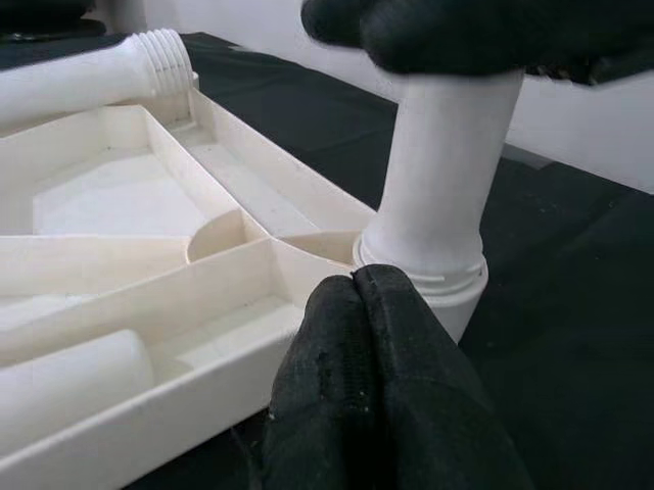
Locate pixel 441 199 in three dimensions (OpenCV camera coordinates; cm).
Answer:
(3.7, -1.6, 13.6)

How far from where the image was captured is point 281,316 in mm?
191

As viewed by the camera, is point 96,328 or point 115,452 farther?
point 96,328

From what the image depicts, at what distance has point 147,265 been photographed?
0.637 feet

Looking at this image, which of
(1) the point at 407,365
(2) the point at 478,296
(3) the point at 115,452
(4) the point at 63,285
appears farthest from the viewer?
(4) the point at 63,285

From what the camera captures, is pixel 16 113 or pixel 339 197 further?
pixel 16 113

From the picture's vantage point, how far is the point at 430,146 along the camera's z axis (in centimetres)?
12.7

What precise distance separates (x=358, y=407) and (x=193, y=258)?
0.148 m

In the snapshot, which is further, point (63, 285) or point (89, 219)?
point (89, 219)

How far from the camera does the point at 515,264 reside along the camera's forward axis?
24.0 cm

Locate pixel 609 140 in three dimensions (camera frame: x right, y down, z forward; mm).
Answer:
(223, -86, 330)

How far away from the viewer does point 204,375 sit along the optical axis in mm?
119

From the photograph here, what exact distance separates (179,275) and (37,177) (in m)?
0.205

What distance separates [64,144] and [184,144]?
87 mm

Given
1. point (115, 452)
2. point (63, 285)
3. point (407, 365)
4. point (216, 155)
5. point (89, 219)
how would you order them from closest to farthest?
point (407, 365), point (115, 452), point (63, 285), point (89, 219), point (216, 155)

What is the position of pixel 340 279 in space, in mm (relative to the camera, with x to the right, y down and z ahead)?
(2, 7, 89)

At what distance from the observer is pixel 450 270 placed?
0.150m

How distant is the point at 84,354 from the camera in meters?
0.149

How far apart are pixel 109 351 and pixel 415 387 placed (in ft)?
0.436

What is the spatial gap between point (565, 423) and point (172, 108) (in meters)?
0.356

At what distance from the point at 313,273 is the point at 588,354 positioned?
0.132 metres

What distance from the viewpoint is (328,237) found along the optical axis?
0.625 ft

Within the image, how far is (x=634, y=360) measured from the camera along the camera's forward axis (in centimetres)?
18.8
